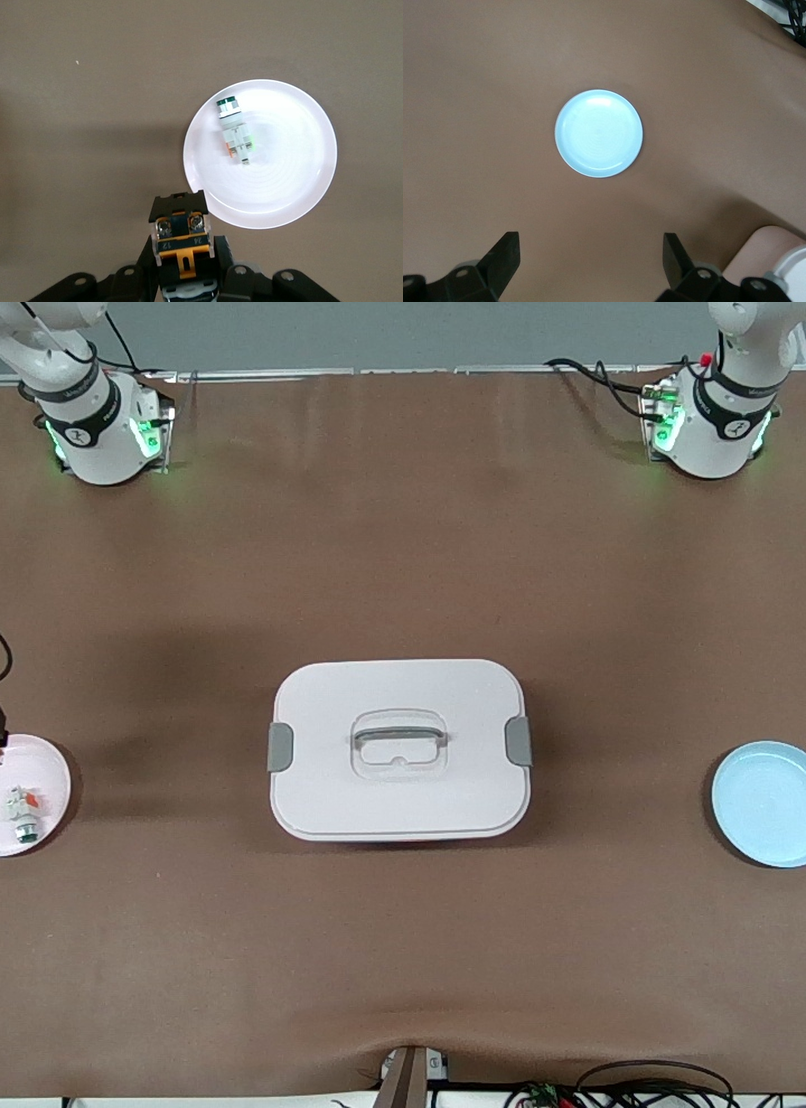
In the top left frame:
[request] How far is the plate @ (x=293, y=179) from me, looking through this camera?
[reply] 13.2 inches
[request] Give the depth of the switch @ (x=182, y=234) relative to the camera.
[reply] 4.9 inches
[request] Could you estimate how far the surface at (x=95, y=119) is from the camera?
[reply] 13.6 inches
